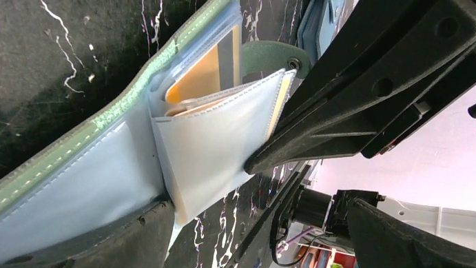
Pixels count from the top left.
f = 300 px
Is the wallet at pixel <168, 142> on the gripper's right or left side?
Left
